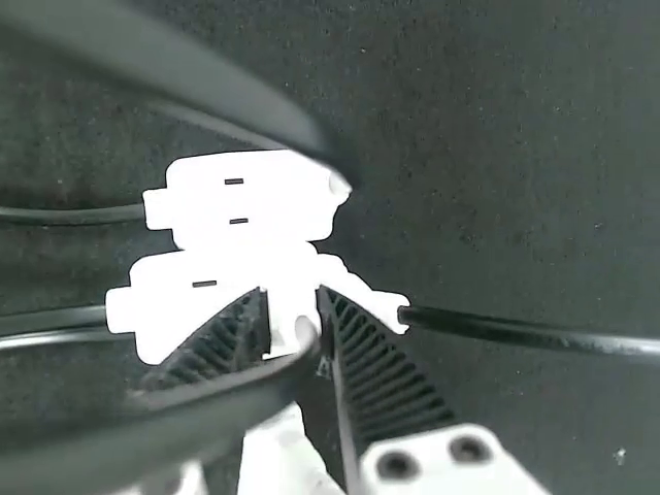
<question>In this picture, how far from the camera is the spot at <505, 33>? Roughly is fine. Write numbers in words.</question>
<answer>Nineteen centimetres.</answer>
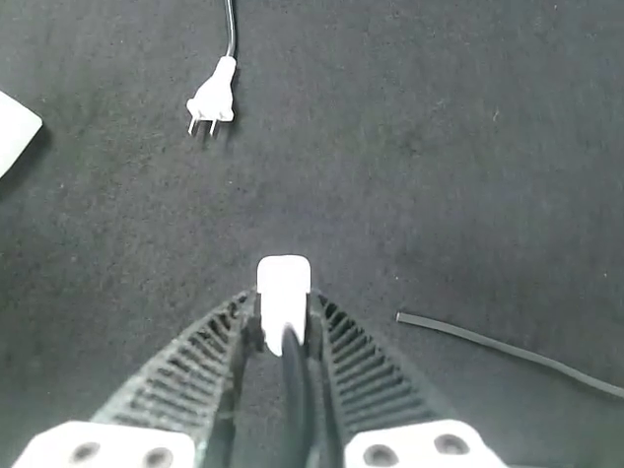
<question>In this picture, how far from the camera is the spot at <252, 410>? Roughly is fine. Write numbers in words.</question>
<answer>Twenty-two centimetres.</answer>
